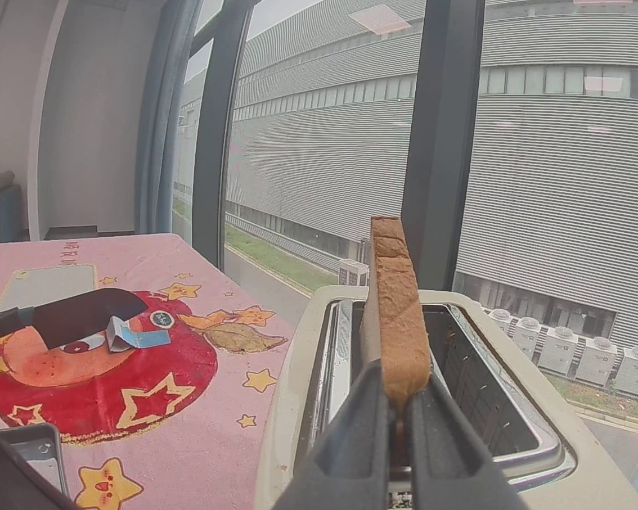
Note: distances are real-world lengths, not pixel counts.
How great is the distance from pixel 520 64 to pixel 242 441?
76.2 cm

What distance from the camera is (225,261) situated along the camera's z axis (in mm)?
1783

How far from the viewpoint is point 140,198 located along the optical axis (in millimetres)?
2142

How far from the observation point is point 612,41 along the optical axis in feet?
0.873

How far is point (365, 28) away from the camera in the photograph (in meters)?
0.758

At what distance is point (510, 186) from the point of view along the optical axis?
19.50 inches

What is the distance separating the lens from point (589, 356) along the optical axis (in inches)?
16.07

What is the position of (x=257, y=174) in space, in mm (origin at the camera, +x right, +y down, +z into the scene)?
(-292, -367, 1354)

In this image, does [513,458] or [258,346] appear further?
[258,346]

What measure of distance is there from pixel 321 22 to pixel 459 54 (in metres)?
0.710

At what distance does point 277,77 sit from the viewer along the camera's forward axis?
1183 millimetres

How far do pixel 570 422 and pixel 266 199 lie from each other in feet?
4.273

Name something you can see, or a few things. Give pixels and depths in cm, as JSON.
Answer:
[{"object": "slice", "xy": [395, 319], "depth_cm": 8.4}]

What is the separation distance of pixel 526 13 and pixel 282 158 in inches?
38.90

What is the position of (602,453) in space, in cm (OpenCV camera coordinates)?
(9.6, 8.1, 6.5)

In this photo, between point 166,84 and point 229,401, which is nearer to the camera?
point 229,401

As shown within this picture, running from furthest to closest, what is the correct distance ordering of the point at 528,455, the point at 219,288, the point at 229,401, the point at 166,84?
the point at 166,84 > the point at 219,288 > the point at 229,401 > the point at 528,455

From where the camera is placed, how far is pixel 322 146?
3.180 feet
